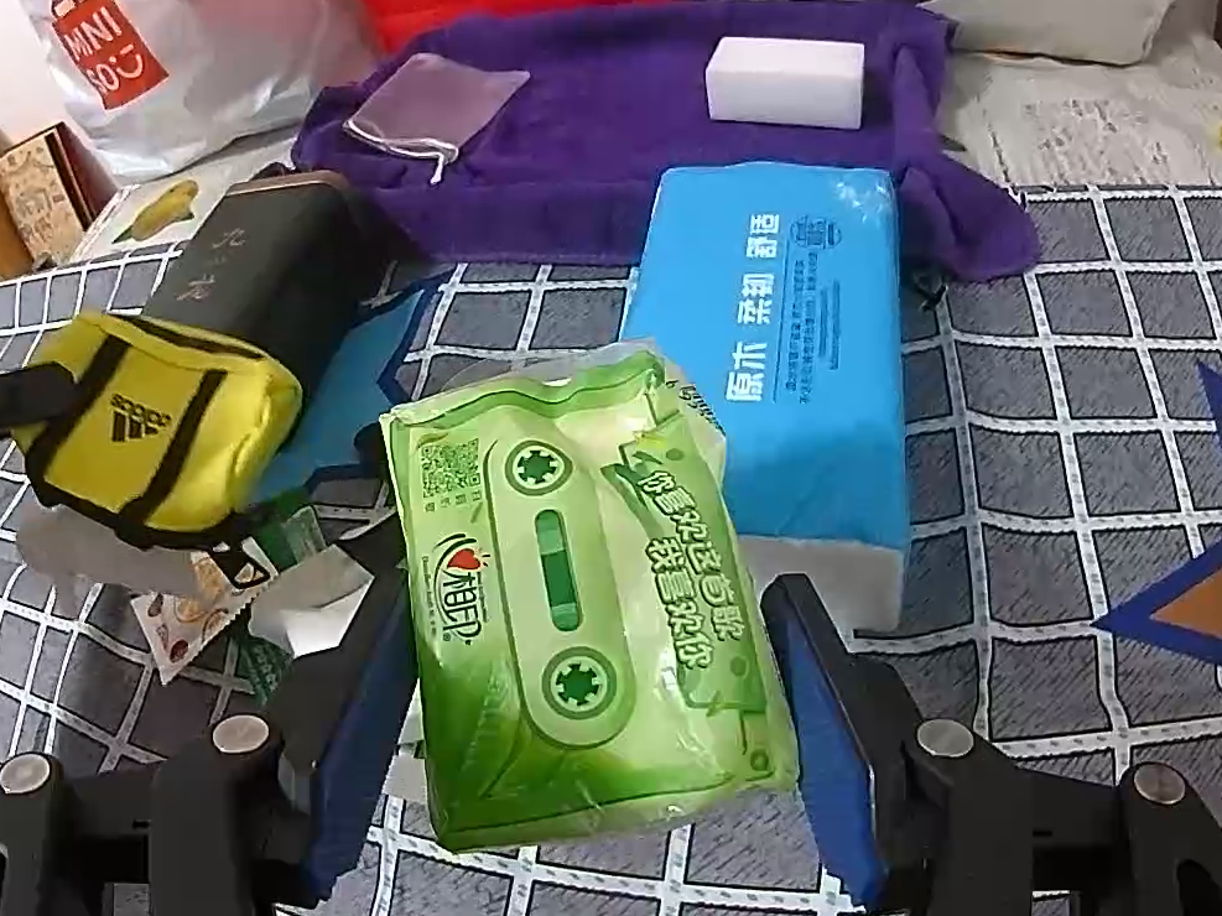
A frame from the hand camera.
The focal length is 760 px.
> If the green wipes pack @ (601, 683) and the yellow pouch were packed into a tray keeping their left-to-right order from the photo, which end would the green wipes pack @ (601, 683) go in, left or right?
right
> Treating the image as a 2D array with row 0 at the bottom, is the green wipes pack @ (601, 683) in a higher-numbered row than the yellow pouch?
no
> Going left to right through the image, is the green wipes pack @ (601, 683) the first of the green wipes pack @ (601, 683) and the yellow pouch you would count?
no
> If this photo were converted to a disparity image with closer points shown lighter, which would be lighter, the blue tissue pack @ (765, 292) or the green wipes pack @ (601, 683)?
the green wipes pack
